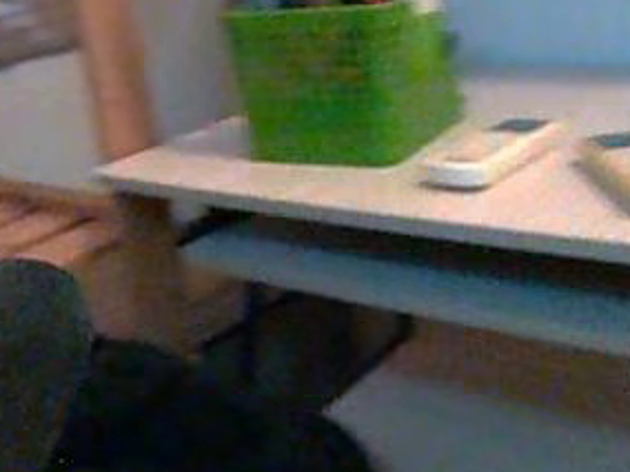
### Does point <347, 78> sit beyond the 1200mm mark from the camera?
No.

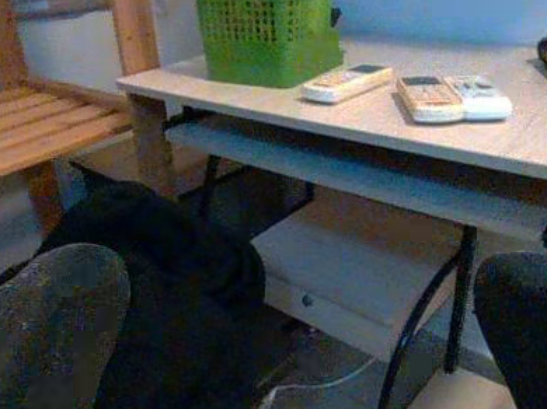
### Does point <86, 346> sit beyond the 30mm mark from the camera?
Yes.

